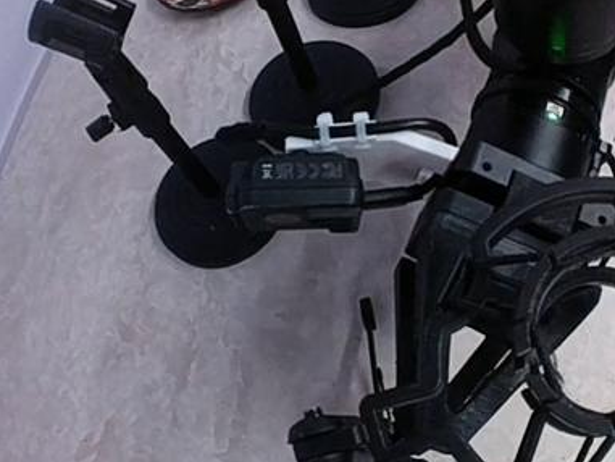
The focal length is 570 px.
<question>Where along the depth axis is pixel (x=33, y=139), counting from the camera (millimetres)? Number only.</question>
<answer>557</answer>
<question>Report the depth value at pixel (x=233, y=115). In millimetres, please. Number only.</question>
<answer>494</answer>
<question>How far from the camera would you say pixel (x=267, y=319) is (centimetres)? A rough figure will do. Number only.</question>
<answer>41</answer>
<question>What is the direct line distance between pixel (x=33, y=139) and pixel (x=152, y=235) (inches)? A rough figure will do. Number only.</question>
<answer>8</answer>
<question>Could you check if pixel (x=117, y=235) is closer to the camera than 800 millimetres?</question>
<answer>yes</answer>
